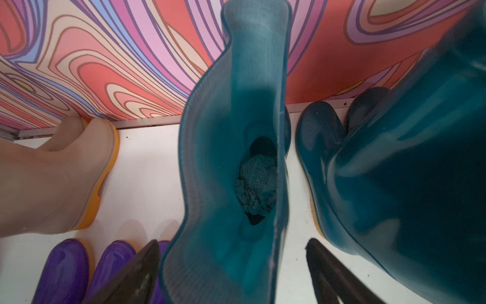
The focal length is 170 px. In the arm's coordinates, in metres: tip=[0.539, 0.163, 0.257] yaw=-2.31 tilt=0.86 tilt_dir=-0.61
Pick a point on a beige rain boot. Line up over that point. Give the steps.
Beige rain boot: pixel (49, 183)
Going straight down, the gripper lands at: (254, 234)
Error right in the image: about -0.350 m
Error up in the image: about 0.076 m
Image right, in the arm's axes = (cos(yaw), sin(yaw)) = (cos(-2.31), sin(-2.31)) = (-0.674, -0.739)
Image up, in the arm's axes = (-sin(yaw), cos(yaw)) = (0.739, -0.674)
Move = error right * image right + error up * image up = -0.350 * (-0.674, -0.739) + 0.076 * (0.739, -0.674) = (0.292, 0.207) m
Target = tip + move = (0.539, 0.163) + (0.292, 0.207) = (0.831, 0.370) m
Length of the move = sqrt(0.292^2 + 0.207^2) = 0.358 m
Lined up to begin with (within 0.02 m)? 0.358 >= 0.02, so no
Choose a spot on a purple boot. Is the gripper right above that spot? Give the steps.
Purple boot: pixel (64, 277)
Going straight down, the gripper lands at: (254, 234)
Error right in the image: about -0.339 m
Error up in the image: about -0.067 m
Image right, in the arm's axes = (cos(yaw), sin(yaw)) = (cos(-2.31), sin(-2.31)) = (-0.674, -0.739)
Image up, in the arm's axes = (-sin(yaw), cos(yaw)) = (0.739, -0.674)
Move = error right * image right + error up * image up = -0.339 * (-0.674, -0.739) + (-0.067) * (0.739, -0.674) = (0.179, 0.296) m
Target = tip + move = (0.539, 0.163) + (0.179, 0.296) = (0.718, 0.459) m
Length of the move = sqrt(0.179^2 + 0.296^2) = 0.346 m
Lined up (within 0.02 m)? 0.346 >= 0.02, so no
